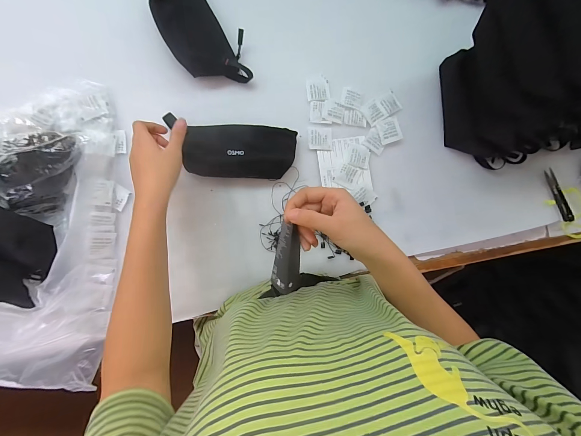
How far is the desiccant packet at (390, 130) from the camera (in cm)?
47.3
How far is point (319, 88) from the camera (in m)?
0.471
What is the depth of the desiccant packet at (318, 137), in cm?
47.1
